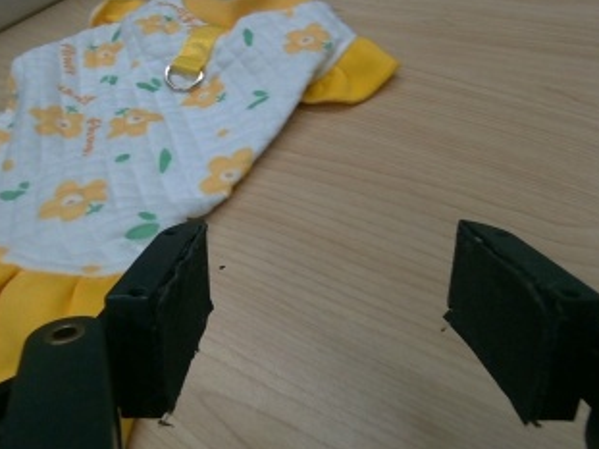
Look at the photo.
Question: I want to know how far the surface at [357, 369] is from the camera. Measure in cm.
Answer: Depth: 14.2 centimeters.

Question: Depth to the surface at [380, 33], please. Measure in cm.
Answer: Its depth is about 28.8 centimeters.

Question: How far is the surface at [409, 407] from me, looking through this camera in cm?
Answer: It's roughly 13.3 centimeters from the lens.

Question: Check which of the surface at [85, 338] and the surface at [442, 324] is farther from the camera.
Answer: That would be the surface at [442, 324].

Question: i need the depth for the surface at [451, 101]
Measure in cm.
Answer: That's 23.2 centimeters.

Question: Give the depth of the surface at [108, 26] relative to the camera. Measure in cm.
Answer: I'd estimate 29.7 centimeters.

